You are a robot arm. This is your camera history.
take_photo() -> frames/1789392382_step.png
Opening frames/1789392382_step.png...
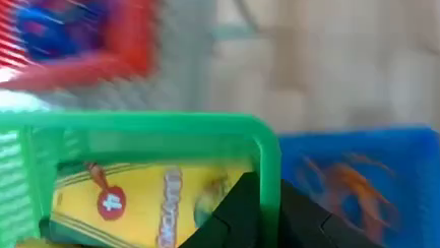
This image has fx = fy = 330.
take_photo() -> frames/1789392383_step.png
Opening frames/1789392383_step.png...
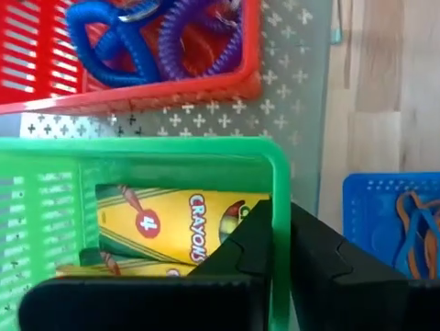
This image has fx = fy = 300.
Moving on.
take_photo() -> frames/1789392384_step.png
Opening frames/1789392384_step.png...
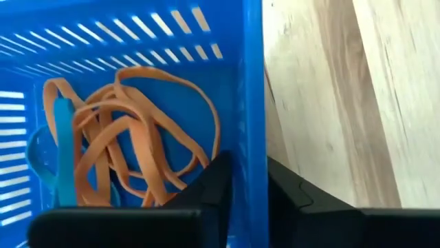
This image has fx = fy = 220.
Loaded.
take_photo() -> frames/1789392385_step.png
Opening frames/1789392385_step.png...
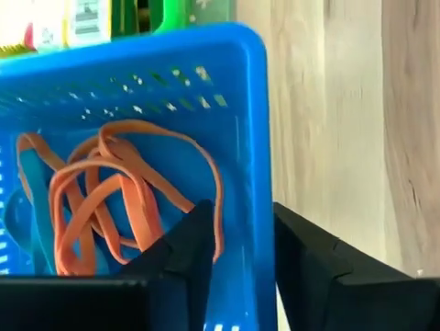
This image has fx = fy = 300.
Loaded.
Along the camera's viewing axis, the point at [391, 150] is 24 cm out.
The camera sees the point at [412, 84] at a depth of 24 cm.
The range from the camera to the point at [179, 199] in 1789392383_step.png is 13 cm.
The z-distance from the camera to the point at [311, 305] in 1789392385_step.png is 7 cm.
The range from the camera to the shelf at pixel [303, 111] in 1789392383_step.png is 14 cm.
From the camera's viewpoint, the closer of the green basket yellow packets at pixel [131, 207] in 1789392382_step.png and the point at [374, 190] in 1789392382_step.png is the green basket yellow packets at pixel [131, 207] in 1789392382_step.png.
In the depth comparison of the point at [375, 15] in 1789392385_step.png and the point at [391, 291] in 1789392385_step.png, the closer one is the point at [391, 291] in 1789392385_step.png.
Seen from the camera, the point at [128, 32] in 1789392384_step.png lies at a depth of 9 cm.
